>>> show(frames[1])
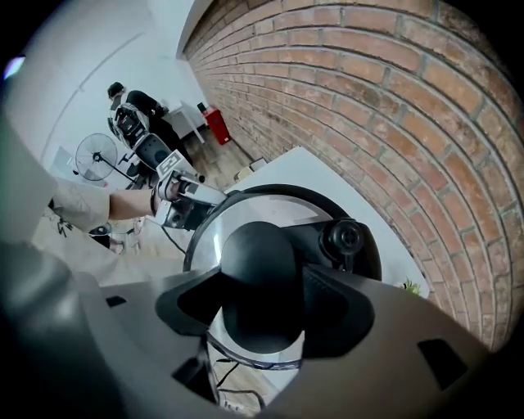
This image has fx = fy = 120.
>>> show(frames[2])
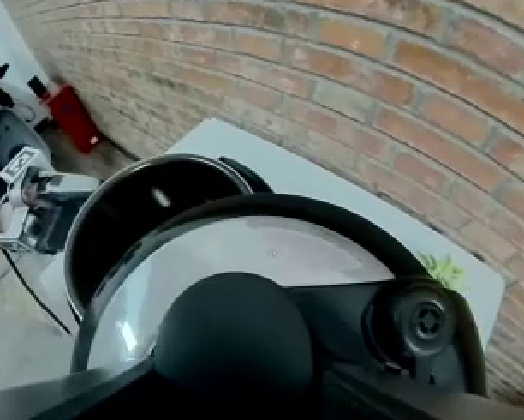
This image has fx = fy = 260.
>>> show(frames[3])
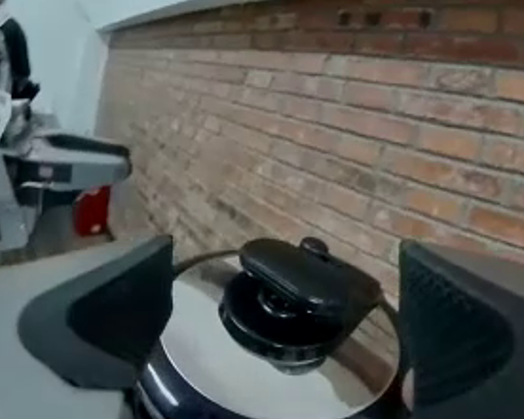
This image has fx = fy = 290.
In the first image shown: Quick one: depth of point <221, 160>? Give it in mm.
Approximately 1642 mm.
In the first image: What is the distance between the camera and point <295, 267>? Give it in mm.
Approximately 92 mm.
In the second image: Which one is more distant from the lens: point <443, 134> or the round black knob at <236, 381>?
Point <443, 134>.
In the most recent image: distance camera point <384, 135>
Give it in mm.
Approximately 529 mm.
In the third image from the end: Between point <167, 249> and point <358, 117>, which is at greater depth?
Point <167, 249>.
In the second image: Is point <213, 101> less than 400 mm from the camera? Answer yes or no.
No.
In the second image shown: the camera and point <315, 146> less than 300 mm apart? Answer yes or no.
No.
